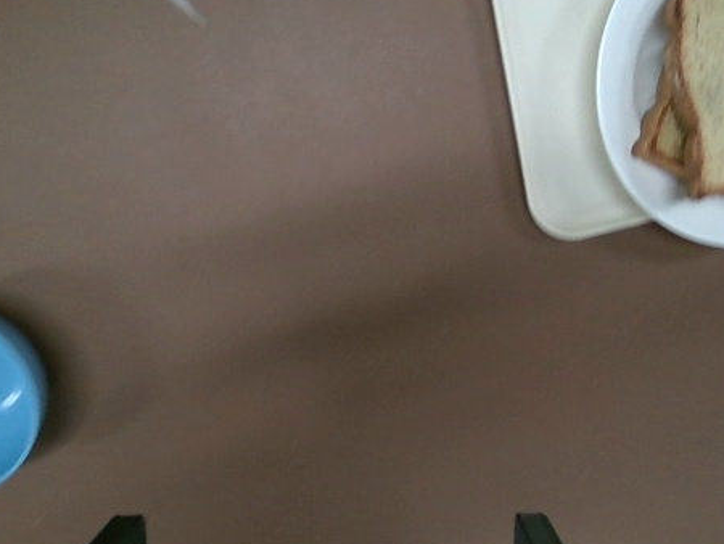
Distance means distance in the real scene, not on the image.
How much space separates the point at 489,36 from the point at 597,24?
0.246ft

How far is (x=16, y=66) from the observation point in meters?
0.405

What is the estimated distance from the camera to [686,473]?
0.485m

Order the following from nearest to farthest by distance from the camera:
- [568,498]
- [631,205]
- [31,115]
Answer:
[31,115], [631,205], [568,498]

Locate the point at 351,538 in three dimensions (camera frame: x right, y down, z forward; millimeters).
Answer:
(-8, 210, 483)

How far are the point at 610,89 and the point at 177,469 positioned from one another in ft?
1.350

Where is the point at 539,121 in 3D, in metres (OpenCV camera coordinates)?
(0.122, -0.103, 0.429)

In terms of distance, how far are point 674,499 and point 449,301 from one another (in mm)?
252

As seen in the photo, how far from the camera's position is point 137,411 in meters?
0.454

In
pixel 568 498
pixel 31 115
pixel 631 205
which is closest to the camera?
pixel 31 115

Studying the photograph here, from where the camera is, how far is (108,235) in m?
0.428

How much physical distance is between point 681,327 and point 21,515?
51.9cm

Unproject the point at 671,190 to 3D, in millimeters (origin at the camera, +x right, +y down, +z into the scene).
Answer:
(212, -56, 423)

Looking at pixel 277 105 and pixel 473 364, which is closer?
pixel 277 105

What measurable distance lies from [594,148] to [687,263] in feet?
0.370

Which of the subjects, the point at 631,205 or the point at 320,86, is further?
the point at 631,205

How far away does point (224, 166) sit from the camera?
0.423 metres

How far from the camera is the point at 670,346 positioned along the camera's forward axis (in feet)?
1.524

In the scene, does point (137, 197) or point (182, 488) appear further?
point (182, 488)

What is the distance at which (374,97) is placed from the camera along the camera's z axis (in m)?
0.419

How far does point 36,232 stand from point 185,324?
0.384 ft

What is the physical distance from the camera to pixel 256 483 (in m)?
0.470

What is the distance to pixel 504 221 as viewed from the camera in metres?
0.440
